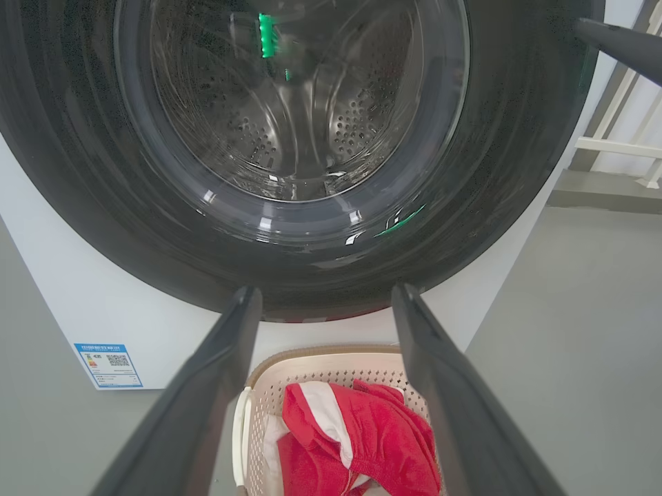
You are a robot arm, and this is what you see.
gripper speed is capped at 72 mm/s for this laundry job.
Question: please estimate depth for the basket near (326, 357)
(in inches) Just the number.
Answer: 18.6

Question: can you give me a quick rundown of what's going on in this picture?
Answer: a gripper with two dark fingers is pointing down toward a laundry basket holding red and white fabric. behind it is a white front-loading washing machine with a big round dark door, and the metal drum shows through the glass. the floor is plain grey, with a white railing off to the right.

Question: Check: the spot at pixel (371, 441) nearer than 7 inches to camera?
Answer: no

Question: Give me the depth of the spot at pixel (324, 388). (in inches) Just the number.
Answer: 18.1

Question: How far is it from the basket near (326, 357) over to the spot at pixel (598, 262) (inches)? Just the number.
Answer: 46.7

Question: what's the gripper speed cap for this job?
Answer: the gripper speed is capped at 72 mm/s.

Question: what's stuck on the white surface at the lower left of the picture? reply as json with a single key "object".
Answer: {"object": "blue and white label"}

